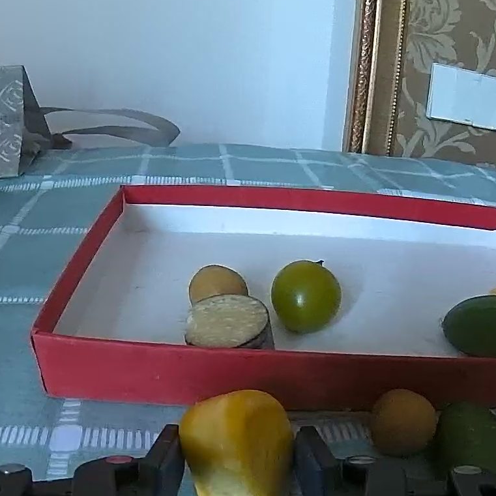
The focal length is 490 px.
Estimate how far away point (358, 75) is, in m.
0.631
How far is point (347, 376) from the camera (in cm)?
18.8
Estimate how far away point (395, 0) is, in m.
0.573
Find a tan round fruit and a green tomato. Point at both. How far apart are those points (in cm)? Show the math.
Tan round fruit: at (401, 416), depth: about 17.6 cm
Green tomato: at (307, 293), depth: about 23.4 cm
Difference in the image plane: about 5.7 cm
Depth difference = 23.4 - 17.6 = 5.8 cm
Total distance = sqrt(difference in the image plane^2 + depth difference^2) = sqrt(5.7^2 + 5.8^2) = 8.1 cm
